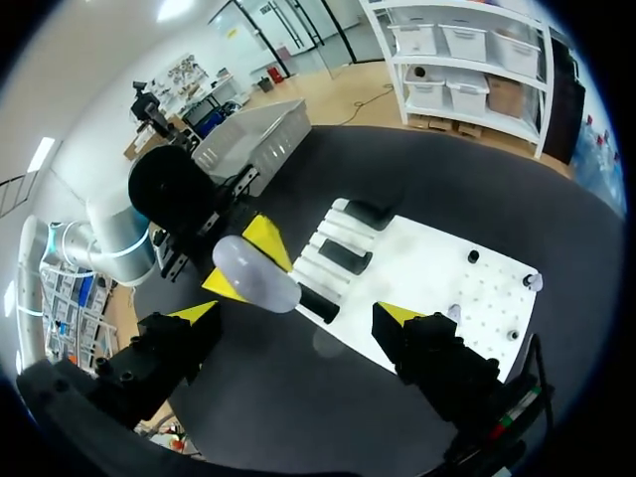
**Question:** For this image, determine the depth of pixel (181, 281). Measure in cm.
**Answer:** Its depth is about 38.3 cm.

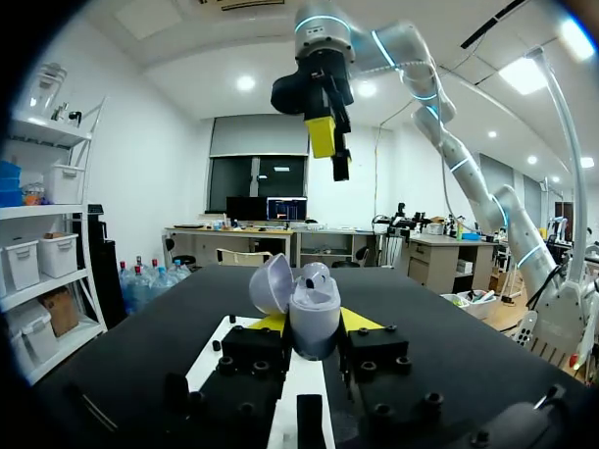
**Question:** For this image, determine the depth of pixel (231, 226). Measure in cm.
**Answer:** Its depth is about 237.8 cm.

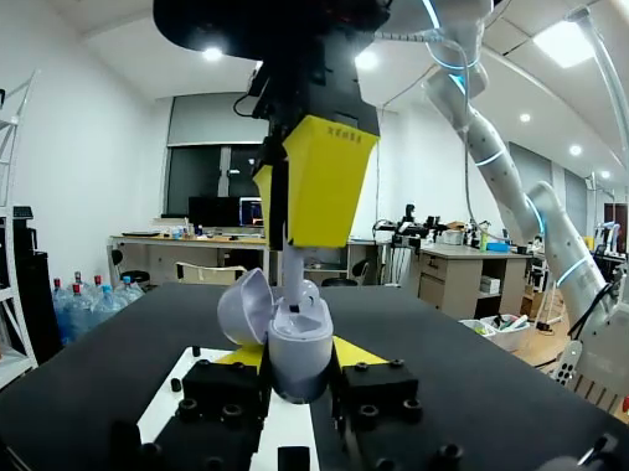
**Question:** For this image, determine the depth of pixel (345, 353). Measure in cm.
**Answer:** Its depth is about 9.7 cm.

